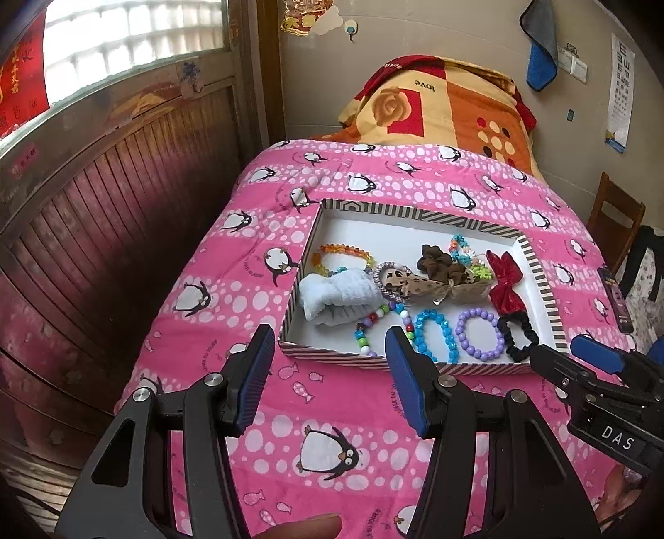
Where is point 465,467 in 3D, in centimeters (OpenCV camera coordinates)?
(3.3, 4.7, 4.1)

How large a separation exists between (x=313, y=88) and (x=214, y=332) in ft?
2.532

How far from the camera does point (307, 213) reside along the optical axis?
0.389m

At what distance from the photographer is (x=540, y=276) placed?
0.270 m

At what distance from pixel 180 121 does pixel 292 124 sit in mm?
487

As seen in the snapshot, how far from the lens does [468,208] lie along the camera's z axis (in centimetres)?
40.9

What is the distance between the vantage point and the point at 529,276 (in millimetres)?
293

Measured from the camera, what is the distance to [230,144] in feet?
1.885

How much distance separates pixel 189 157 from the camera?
43.6cm

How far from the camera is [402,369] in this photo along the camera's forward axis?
91mm

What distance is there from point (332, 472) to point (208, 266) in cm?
28.0

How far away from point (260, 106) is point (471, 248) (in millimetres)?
685

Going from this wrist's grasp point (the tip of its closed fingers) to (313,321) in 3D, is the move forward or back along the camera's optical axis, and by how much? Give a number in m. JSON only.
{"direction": "forward", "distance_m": 0.118}

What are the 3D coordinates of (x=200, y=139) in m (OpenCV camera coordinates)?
(-0.278, -0.287, 0.451)

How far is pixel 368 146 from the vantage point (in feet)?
1.692

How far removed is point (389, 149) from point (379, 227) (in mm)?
246

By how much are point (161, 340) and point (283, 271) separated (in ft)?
0.575

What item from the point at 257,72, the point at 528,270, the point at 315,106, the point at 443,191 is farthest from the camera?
the point at 315,106

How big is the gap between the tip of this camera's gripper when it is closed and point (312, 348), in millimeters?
87

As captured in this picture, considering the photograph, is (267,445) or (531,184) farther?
(531,184)

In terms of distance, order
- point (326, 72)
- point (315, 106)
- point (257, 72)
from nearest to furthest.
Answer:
1. point (257, 72)
2. point (326, 72)
3. point (315, 106)

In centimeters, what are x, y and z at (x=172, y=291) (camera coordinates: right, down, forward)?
(-20.6, 2.6, 29.3)

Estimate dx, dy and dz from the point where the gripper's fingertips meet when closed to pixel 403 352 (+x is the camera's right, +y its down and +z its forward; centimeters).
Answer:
(3.0, -0.3, -3.5)

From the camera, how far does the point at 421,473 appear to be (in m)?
0.163

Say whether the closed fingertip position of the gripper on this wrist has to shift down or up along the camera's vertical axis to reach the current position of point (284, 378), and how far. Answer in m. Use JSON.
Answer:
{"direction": "down", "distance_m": 0.068}

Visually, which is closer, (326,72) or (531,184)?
(531,184)

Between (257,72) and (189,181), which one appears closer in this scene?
(189,181)
